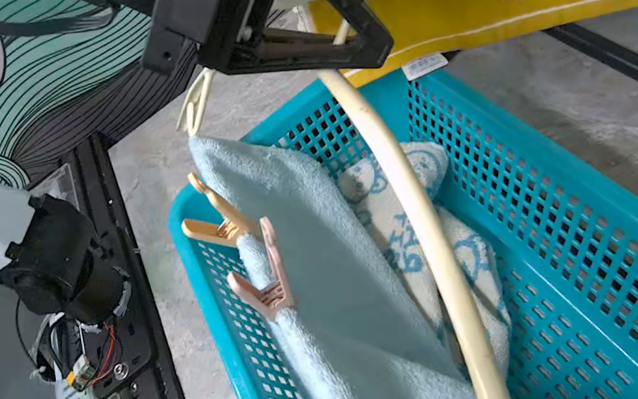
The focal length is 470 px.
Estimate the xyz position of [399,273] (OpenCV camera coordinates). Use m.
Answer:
(0.062, 0.054, 0.389)

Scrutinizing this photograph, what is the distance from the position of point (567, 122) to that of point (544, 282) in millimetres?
157

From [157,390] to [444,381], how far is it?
11.16 inches

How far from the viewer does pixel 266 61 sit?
21.6cm

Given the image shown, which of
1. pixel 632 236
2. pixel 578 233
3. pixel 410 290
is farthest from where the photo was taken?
pixel 410 290

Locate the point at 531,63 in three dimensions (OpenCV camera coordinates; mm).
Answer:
(220, -134, 515)

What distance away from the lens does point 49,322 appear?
52.6 centimetres

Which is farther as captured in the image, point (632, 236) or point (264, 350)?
point (264, 350)

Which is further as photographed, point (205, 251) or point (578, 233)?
point (205, 251)

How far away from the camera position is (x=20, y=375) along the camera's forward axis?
1.710 feet

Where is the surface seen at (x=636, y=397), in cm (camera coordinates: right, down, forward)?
(20.4, 11.9, 33.7)

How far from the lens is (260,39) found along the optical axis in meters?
0.213

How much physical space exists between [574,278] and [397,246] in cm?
12.5

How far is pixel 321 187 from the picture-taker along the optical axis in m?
0.418

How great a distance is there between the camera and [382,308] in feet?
1.182

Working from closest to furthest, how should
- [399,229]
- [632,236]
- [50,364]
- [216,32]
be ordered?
[216,32] < [632,236] < [399,229] < [50,364]

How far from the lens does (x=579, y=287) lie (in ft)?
1.215

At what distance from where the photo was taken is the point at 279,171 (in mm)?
408

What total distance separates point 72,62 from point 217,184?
43.0 cm

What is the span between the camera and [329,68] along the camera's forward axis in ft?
0.748

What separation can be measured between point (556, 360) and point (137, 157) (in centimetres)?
54.4

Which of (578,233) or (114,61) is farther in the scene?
(114,61)

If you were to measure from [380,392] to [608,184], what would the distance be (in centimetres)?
18.1
